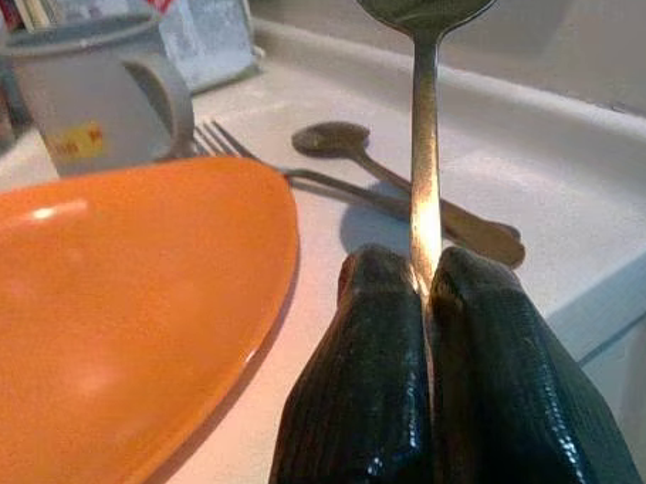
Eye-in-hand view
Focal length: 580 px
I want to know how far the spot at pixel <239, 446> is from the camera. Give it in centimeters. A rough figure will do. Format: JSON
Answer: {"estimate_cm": 17}
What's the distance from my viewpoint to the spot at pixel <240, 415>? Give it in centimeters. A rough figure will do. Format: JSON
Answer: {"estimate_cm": 18}
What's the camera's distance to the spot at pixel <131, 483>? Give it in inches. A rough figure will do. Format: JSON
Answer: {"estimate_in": 6}
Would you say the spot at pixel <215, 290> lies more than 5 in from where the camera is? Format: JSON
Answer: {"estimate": true}
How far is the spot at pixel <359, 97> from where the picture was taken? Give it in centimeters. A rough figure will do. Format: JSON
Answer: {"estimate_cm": 37}
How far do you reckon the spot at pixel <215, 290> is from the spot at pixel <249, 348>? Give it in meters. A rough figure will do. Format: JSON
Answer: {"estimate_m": 0.05}
